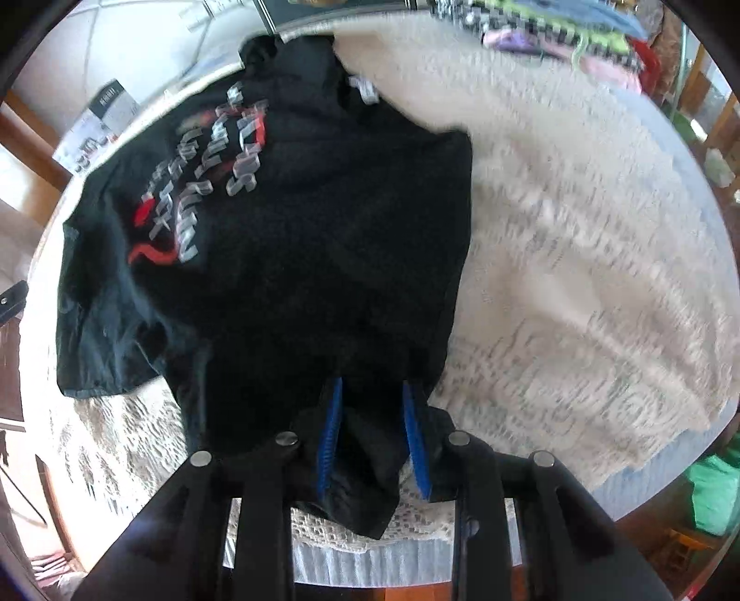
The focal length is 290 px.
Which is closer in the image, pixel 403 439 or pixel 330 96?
pixel 403 439

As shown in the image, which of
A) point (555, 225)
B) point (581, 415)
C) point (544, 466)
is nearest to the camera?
point (544, 466)

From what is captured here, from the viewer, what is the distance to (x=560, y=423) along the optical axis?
108 mm

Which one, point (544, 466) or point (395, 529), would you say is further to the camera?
point (395, 529)

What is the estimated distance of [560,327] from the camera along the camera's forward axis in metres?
0.12

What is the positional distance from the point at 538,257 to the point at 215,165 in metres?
0.24

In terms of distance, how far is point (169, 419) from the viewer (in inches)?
5.92

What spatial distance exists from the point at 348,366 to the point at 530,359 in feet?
0.29

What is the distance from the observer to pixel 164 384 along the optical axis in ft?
0.52

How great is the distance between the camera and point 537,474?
0.06 m

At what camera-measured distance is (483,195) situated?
14.7cm

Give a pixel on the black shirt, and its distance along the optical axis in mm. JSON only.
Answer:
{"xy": [287, 259], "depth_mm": 151}

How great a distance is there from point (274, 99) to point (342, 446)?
0.931 ft

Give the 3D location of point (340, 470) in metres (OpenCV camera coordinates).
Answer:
(-0.013, 0.073, 0.117)

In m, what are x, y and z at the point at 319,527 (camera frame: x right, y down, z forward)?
(-0.026, 0.114, 0.119)

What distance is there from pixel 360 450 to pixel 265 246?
122 millimetres

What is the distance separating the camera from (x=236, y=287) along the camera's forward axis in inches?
6.01

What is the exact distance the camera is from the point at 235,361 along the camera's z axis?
13.6 centimetres
